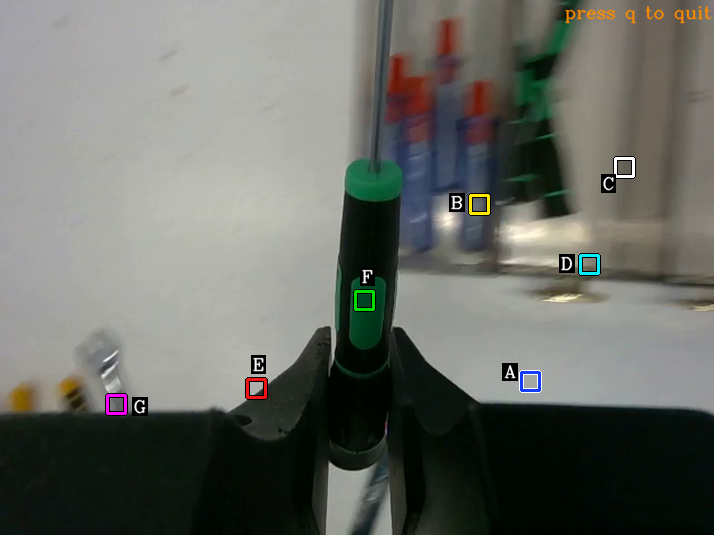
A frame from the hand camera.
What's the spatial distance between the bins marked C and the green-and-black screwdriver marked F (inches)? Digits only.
9.6
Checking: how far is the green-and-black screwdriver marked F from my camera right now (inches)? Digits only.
3.9
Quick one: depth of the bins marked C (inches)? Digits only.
10.5
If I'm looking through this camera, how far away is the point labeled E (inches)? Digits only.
12.0
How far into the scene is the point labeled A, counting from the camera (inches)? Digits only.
11.1
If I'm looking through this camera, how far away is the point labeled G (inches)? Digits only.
12.6
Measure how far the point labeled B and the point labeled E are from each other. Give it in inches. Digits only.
7.7
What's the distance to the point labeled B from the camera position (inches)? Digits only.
11.0
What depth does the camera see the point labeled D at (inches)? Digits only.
10.8
